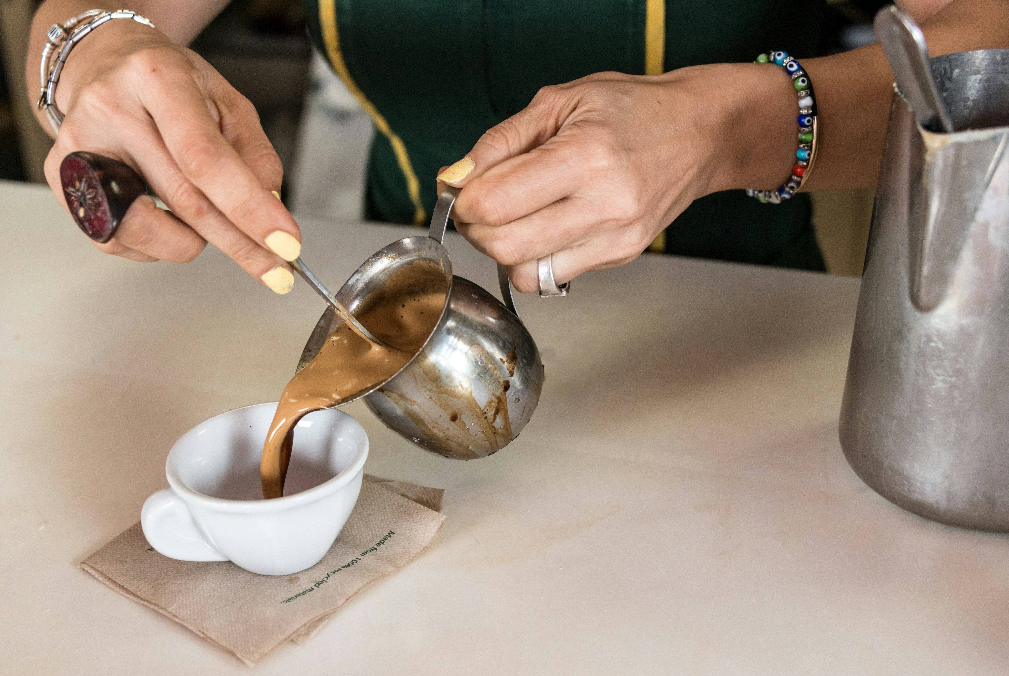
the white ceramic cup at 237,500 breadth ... 85 mm.
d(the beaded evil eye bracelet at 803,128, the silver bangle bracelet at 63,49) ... 336 mm.
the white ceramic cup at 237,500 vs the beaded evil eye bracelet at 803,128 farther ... The beaded evil eye bracelet.
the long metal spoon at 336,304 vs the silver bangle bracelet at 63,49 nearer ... The long metal spoon.
